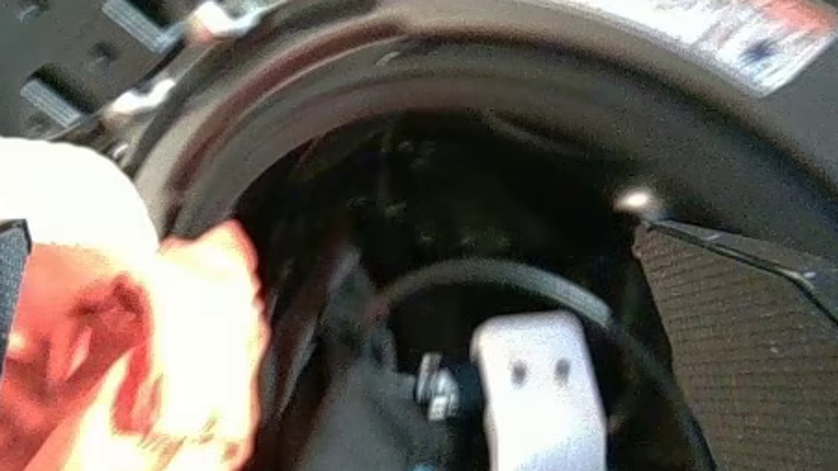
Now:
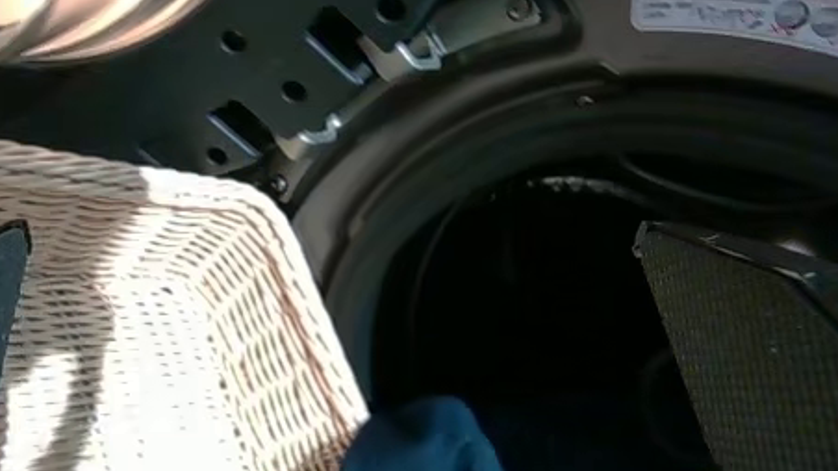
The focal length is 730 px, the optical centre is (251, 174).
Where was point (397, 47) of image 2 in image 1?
[208, 5]
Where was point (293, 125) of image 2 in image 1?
[115, 87]
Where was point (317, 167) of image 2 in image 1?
[153, 129]
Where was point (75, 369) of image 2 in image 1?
out of view
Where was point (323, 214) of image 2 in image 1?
[162, 175]
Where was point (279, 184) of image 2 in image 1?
[120, 148]
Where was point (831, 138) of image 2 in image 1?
[598, 88]
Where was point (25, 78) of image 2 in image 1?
out of view
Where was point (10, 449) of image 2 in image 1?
out of view
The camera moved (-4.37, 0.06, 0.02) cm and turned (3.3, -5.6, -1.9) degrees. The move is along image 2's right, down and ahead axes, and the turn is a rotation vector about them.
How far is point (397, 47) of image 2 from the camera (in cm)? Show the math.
In image 1: (208, 5)
Lens distortion: small
Without the rotation = (208, 5) rotated by (-3.3, 5.6, 1.9) degrees = (284, 49)
Parallax in x = 284 - 397 = -113 px
Pixels from centre = 284 - 251 = 33 px
Depth = (focal length * move right - pixels from centre * move ahead) / parallax = (730 * (-4.37) - 33 * 0.02) / (-113) = (-3190.1 - 0.66) / (-113) = -3190.76 / (-113) = 28.2 cm
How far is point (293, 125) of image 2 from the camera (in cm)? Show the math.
In image 1: (115, 87)
Lens distortion: small
Without the rotation = (115, 87) rotated by (-3.3, 5.6, 1.9) degrees = (190, 127)
Parallax in x = 190 - 293 = -103 px
Pixels from centre = 190 - 251 = -61 px
Depth = (focal length * move right - pixels from centre * move ahead) / parallax = (730 * (-4.37) - (-61) * 0.02) / (-103) = (-3190.1 - (-1.22)) / (-103) = -3188.88 / (-103) = 31.0 cm
